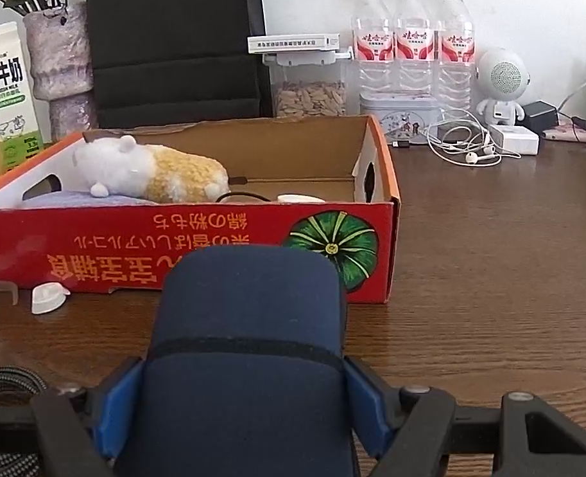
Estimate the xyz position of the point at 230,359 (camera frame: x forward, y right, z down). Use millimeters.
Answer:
(118, -16, 31)

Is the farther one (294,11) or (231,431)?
(294,11)

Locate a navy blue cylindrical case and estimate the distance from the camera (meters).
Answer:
[249, 342], 0.123 meters

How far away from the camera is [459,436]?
0.086 m

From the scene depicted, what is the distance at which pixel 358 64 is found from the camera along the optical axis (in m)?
0.665

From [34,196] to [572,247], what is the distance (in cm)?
46.7

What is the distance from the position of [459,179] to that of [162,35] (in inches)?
17.46

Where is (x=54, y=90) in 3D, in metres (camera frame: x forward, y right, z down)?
(0.653, -0.365, -0.234)

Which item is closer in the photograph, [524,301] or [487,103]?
[524,301]

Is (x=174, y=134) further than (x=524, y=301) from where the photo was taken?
Yes

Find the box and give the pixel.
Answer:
[179,251]

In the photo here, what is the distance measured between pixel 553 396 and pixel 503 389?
0.097ft

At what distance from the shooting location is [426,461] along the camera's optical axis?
67mm

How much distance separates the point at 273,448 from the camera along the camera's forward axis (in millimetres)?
104

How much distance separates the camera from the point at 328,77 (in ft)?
2.025

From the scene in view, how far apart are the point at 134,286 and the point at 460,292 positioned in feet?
0.735

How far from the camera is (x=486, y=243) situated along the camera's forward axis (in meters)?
0.373

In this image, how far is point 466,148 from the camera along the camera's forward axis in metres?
0.592

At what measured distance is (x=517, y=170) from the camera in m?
0.531
